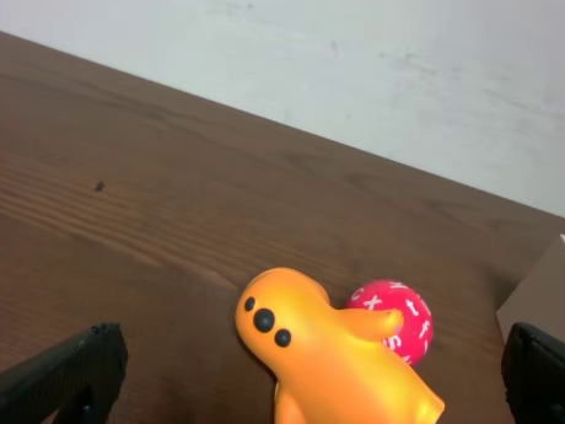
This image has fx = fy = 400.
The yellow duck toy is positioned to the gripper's right.
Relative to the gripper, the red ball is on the right.
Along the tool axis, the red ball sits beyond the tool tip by 0.149 meters.
